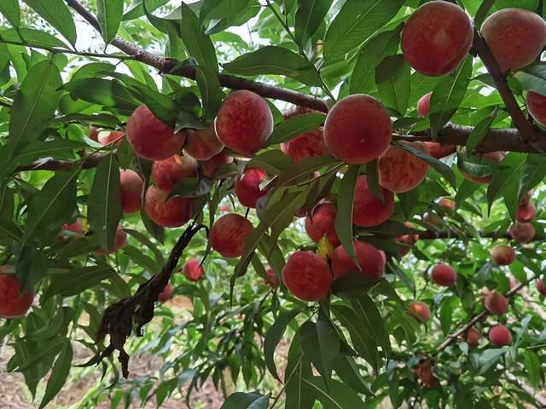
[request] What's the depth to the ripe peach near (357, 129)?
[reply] 777 mm
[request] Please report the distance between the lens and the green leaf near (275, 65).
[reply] 840 mm
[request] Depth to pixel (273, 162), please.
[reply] 883 mm
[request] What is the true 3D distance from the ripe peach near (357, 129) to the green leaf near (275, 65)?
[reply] 126 mm
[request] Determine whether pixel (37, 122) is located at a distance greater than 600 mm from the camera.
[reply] yes
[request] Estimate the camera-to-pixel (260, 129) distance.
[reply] 854 mm
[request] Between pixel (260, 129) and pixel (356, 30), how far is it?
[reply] 146 mm
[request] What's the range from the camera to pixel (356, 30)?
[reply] 845 mm
